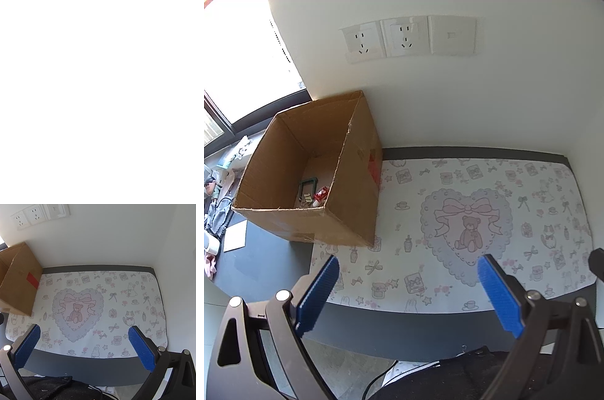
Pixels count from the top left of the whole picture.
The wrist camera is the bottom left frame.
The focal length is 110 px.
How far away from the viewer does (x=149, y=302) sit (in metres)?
0.42

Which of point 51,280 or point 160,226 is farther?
point 51,280

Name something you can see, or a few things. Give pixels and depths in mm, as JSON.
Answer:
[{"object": "wall sockets", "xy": [35, 214], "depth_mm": 235}]

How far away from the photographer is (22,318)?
1.305ft

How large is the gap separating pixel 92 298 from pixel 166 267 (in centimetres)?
35.9

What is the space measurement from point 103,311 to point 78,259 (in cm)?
28.4

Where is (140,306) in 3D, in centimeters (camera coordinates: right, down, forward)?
(17.8, 1.9, 42.0)

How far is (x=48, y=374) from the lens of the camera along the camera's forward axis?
31.1cm

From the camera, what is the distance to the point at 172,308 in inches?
13.74

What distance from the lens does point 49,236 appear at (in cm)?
34.7

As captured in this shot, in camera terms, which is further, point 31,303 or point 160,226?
point 31,303

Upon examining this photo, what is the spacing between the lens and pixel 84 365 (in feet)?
1.10

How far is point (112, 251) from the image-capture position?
1.411 ft

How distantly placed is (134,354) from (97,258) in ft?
1.49

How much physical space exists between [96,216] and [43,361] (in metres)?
0.59

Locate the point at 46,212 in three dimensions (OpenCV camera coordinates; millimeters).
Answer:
(-169, -322, 241)

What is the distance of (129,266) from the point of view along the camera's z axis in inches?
19.70
